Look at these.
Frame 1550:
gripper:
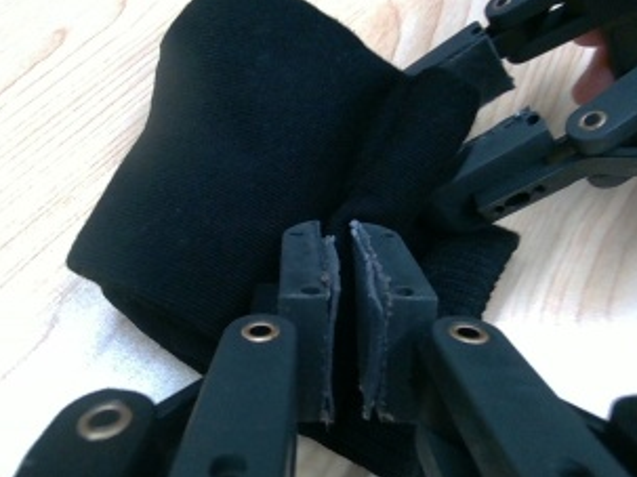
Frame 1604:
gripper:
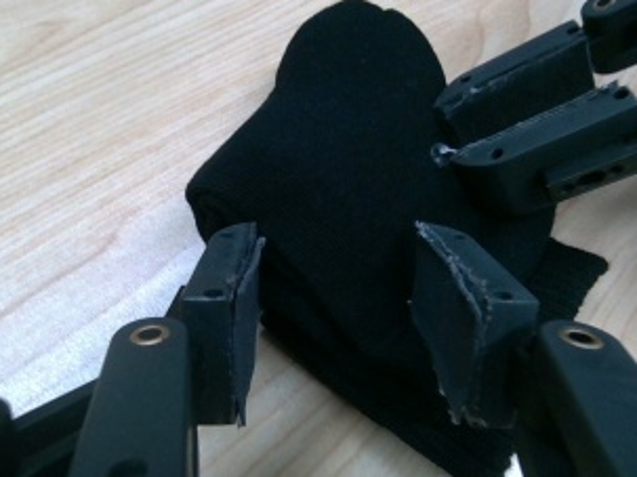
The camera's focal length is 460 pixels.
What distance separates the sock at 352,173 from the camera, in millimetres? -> 101 millimeters
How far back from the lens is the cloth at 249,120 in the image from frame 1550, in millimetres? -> 113 millimeters
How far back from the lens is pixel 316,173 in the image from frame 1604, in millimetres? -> 97 millimeters
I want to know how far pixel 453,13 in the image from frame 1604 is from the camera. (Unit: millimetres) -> 210 millimeters
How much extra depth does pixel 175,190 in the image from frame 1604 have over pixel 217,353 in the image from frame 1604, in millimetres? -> 63 millimeters
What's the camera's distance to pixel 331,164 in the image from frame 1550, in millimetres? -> 112 millimeters
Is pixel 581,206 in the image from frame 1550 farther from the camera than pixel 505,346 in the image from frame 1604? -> Yep
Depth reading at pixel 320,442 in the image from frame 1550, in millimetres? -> 91 millimeters
